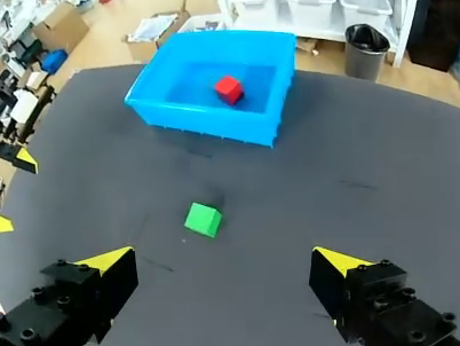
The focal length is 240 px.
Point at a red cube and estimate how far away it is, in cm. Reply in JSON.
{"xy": [230, 91], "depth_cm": 33.6}
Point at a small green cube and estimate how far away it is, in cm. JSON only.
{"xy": [205, 219], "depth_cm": 26.6}
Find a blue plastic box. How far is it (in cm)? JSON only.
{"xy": [172, 94], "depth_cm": 40.7}
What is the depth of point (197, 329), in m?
0.237
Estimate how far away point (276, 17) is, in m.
1.249
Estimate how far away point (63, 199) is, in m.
0.368
